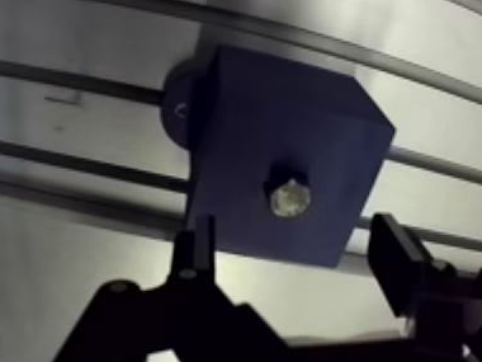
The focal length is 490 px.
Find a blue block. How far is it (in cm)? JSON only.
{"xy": [283, 154], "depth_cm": 19.3}
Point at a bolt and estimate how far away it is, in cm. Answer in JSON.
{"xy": [289, 196], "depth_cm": 19.3}
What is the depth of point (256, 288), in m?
0.312
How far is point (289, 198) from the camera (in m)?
0.194
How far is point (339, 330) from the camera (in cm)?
33.2
